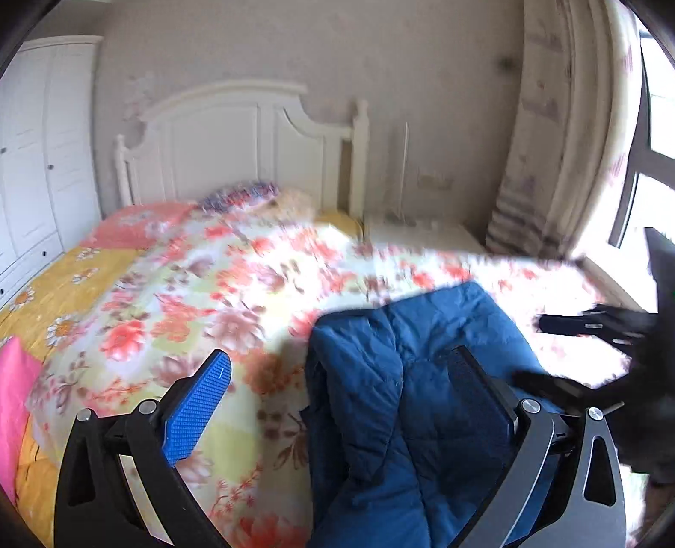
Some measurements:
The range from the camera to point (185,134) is 1028 millimetres.
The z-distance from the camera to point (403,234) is 1031 millimetres.
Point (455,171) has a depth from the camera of 1107 millimetres.
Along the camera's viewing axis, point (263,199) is 938 millimetres out.
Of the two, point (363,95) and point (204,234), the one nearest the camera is point (204,234).
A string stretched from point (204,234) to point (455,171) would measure 1116 millimetres.
